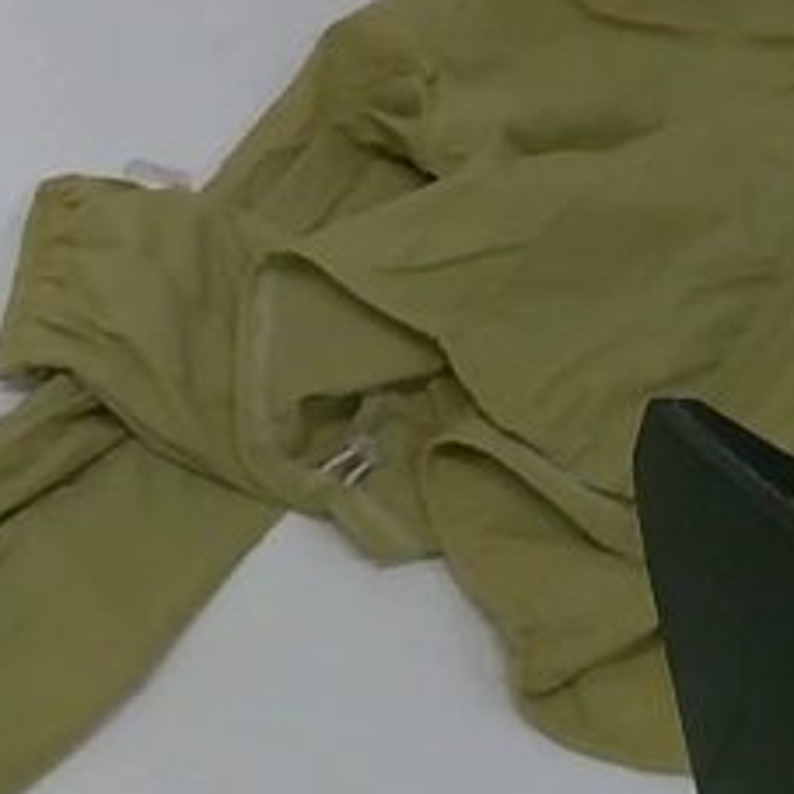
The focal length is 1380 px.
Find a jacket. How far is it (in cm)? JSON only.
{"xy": [701, 145], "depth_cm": 61.5}
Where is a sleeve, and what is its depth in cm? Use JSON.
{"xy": [19, 599], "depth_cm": 48.0}
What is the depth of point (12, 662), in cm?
46.8
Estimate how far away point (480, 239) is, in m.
0.55
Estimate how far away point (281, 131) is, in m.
0.60
